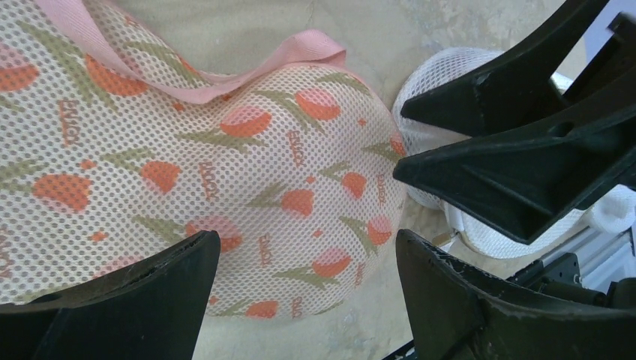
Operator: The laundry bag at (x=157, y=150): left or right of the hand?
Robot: Left.
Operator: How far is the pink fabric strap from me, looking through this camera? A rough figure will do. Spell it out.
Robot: Twenty centimetres.
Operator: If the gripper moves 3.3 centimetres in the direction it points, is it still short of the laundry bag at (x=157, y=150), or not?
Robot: Yes.
